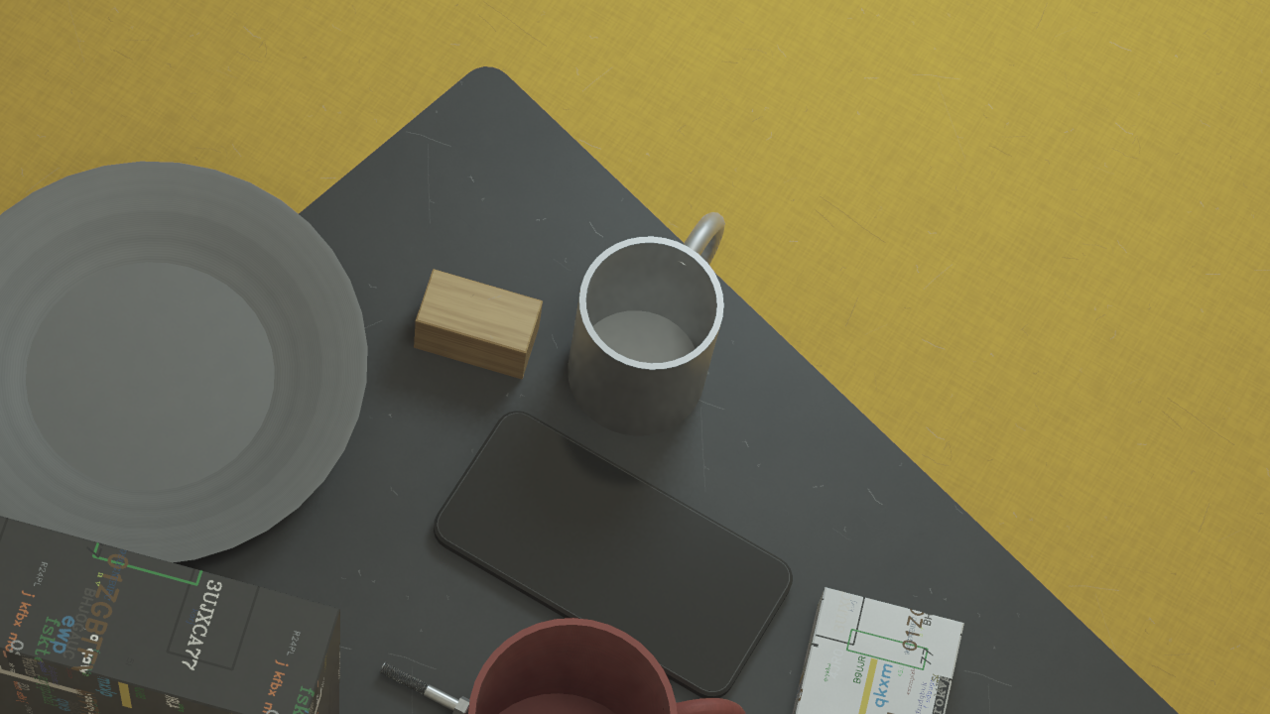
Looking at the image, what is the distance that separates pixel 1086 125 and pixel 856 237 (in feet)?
0.447

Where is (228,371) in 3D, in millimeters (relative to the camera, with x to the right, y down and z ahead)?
(-194, 7, 1641)

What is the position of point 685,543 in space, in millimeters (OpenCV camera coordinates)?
(24, 88, 1622)

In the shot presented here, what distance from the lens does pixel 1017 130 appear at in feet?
5.681

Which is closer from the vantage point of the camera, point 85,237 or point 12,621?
point 12,621

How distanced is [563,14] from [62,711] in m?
0.473

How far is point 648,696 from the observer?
1.530 meters

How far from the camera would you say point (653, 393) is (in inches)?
63.02

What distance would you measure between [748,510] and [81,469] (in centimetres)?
31.6

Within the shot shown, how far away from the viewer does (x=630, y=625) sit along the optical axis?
5.265 feet

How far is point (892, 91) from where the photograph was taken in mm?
1734

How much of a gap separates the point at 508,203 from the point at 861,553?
9.70 inches

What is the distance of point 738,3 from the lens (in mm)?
1746

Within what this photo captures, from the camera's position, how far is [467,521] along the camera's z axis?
161.8cm

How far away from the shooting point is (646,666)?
1.505 meters

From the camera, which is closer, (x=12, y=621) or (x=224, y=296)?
(x=12, y=621)
